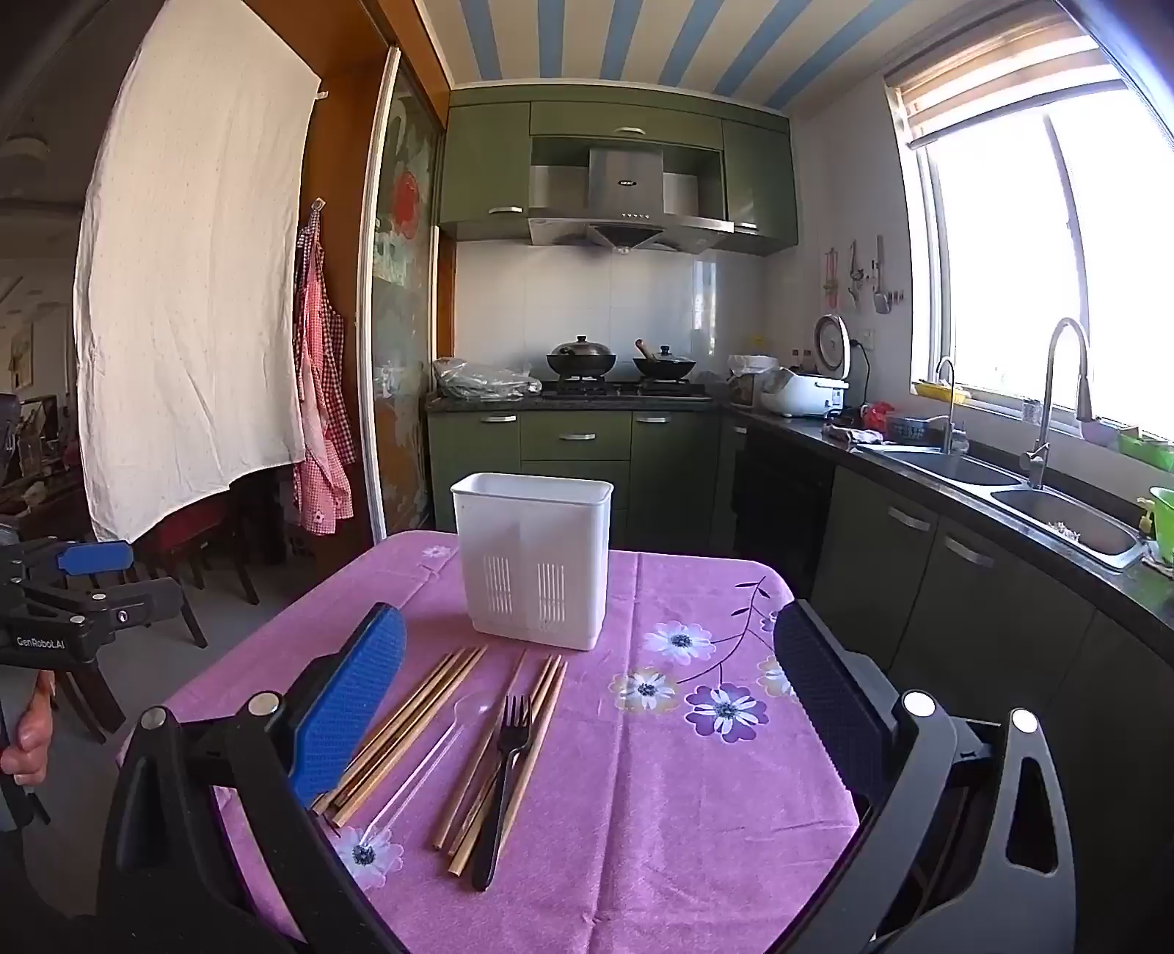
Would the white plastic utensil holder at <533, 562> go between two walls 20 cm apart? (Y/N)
Y
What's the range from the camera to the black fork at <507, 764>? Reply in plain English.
About 28 cm from the camera.
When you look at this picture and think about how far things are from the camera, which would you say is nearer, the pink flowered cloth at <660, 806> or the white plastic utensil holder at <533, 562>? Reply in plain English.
The pink flowered cloth is closest.
